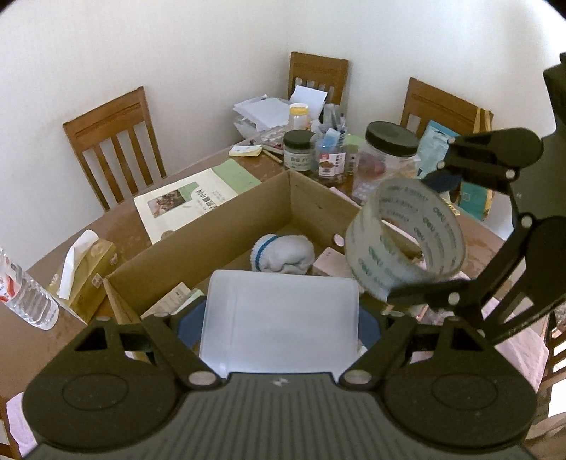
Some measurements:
deeper of the spot at column 191, row 324 and the spot at column 91, row 164: the spot at column 91, row 164
further back: the spot at column 73, row 316 or the spot at column 173, row 118: the spot at column 173, row 118
the spot at column 266, row 196 camera range: 0.360m
the spot at column 99, row 249 depth value: 0.345m
depth at the spot at column 320, row 234: 0.392m
